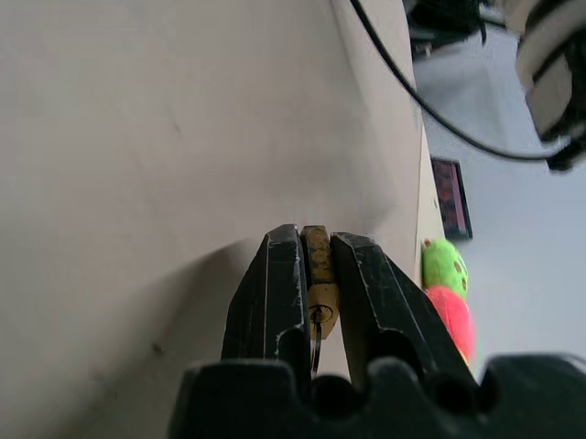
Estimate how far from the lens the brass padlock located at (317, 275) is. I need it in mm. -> 97 mm
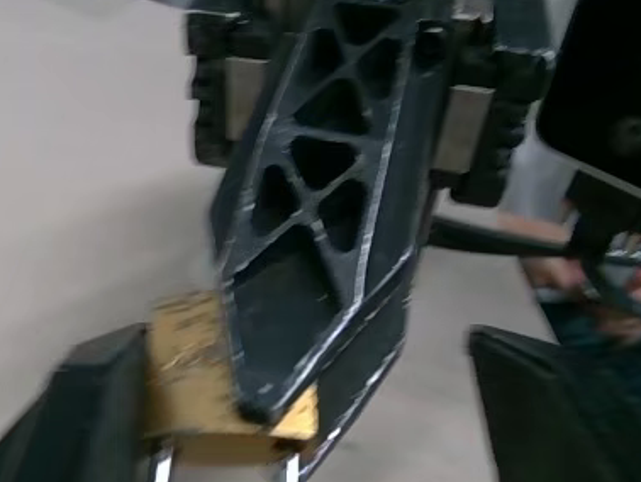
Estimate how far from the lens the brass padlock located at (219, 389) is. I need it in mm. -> 83 mm
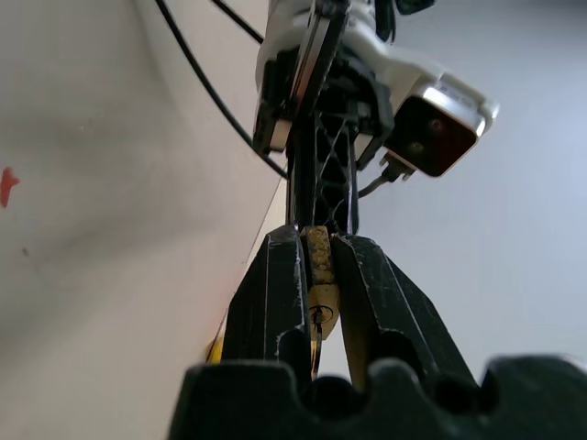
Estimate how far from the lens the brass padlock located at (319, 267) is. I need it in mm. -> 96 mm
